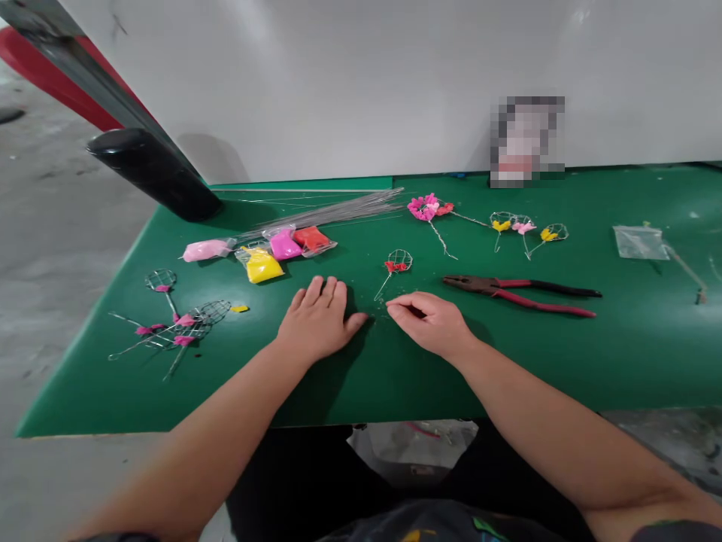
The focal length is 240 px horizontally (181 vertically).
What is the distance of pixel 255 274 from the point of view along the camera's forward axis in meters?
0.369

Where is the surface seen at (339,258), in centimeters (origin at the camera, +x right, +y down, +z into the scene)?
(-3.5, -2.8, 39.0)

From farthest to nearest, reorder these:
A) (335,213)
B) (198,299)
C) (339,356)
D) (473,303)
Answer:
1. (335,213)
2. (198,299)
3. (473,303)
4. (339,356)

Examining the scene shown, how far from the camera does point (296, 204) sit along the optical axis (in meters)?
0.469

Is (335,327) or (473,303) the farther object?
(473,303)

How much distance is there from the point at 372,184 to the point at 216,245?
12.75 inches

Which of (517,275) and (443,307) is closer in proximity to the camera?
(443,307)

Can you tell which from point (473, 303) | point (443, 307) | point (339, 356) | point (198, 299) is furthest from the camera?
point (198, 299)

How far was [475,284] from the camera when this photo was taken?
0.329 m

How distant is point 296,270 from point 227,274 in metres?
0.113

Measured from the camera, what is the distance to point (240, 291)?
374 millimetres

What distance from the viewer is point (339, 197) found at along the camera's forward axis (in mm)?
472

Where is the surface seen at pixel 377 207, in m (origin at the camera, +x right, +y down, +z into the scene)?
(0.031, -0.158, 0.447)

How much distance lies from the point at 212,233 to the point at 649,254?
0.718 meters

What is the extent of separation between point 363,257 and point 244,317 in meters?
0.210

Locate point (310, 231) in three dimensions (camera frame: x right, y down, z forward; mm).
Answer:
(-82, -85, 397)

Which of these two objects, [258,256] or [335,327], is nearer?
[335,327]

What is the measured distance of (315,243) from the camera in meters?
0.385

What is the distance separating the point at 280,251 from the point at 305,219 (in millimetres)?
106

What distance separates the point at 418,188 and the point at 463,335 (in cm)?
38.7

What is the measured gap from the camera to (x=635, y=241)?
0.349 m

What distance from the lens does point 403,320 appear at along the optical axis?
0.262 meters

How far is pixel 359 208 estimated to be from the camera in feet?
1.466
